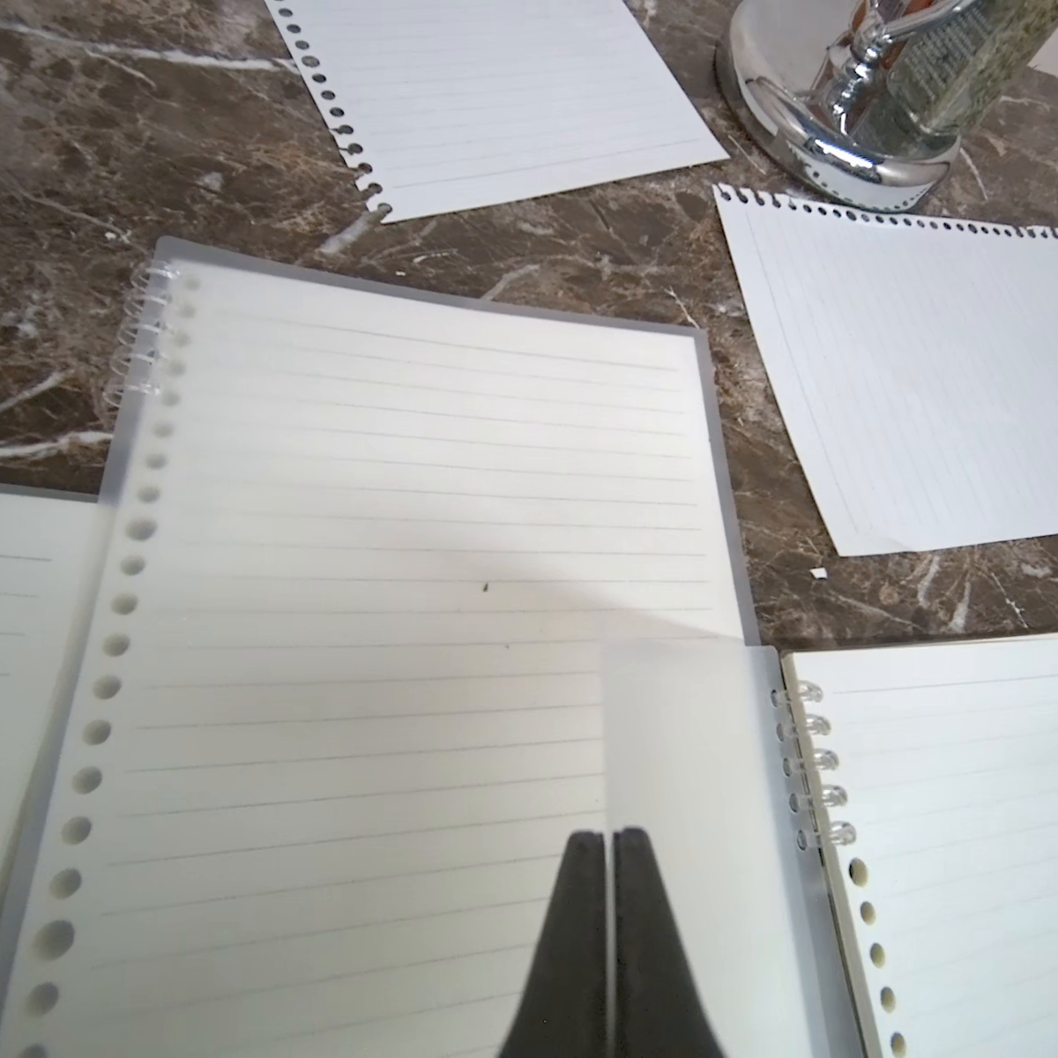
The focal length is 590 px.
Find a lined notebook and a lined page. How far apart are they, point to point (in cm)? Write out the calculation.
Lined notebook: at (1017, 897), depth ~ 18.9 cm
Lined page: at (482, 100), depth ~ 26.2 cm
Gap in the image plane ~ 34.1 cm
Depth gap = 26.2 - 18.9 = 7.3 cm
Total distance = sqrt(gap in the image plane**2 + depth gap**2) = sqrt(34.1**2 + 7.3**2) = 34.9 cm
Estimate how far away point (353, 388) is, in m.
0.19
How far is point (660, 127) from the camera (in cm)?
29.0
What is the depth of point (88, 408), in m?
0.17
